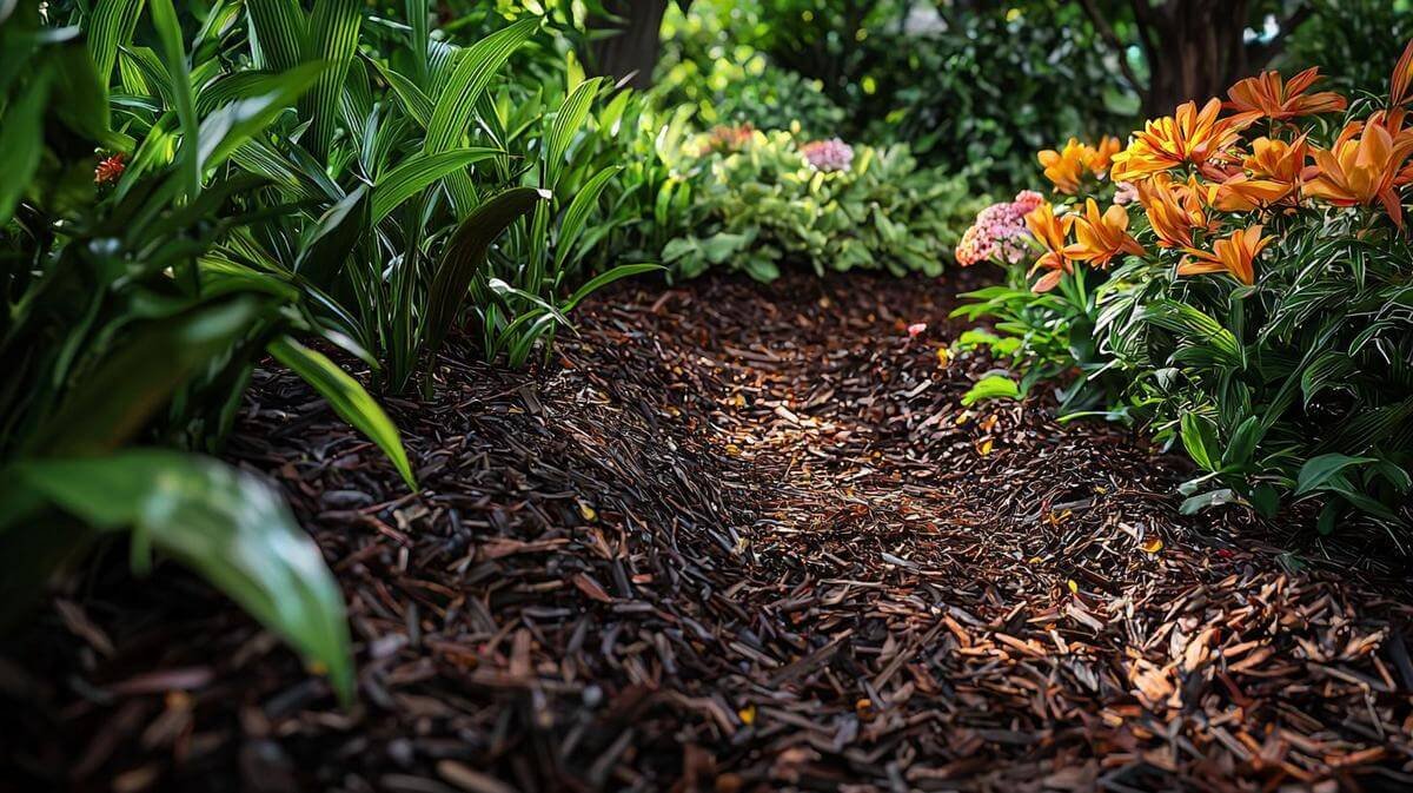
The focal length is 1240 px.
Input: I want the depth gap: how far behind the long green leaf at (213, 537) is the orange flower cluster at (1086, 239)?
Output: Depth difference is 529 mm.
Input: Which is closer to where the photo was taken from, the orange flower at (1179, 141) or the striped green leaf at (346, 401)?
Output: The striped green leaf is closer to the camera.
Input: Where along the depth axis is the point at (31, 330), counting from the camera?
Output: Around 727 mm.
